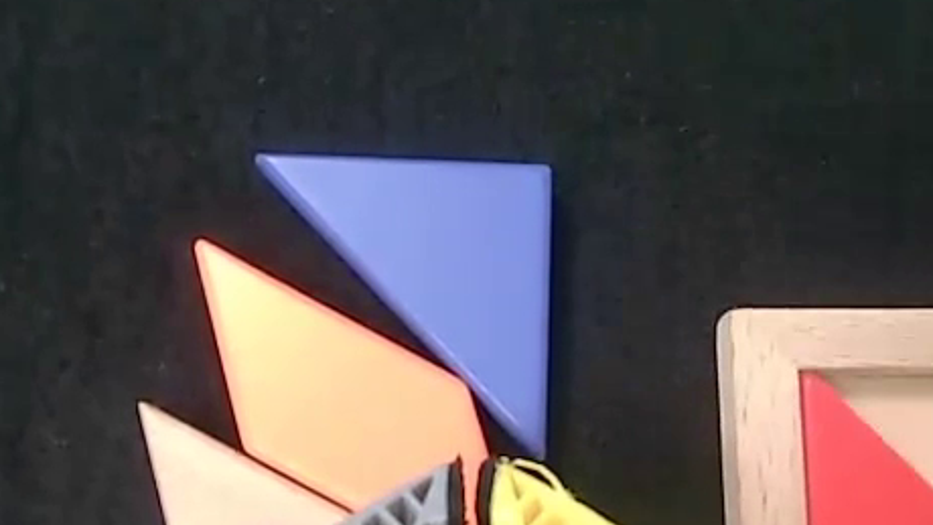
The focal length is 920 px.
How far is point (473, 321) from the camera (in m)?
0.143
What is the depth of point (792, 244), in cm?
15.7
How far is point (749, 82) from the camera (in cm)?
16.2
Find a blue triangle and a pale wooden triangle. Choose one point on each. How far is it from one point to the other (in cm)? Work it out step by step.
Blue triangle: at (447, 238), depth ≈ 14.6 cm
Pale wooden triangle: at (238, 519), depth ≈ 13.8 cm
Gap in the image plane ≈ 5.3 cm
Depth gap = 14.6 − 13.8 = 0.8 cm
Distance = √(gap in the image plane² + depth gap²) = √(5.3² + 0.8²) = 5.4 cm
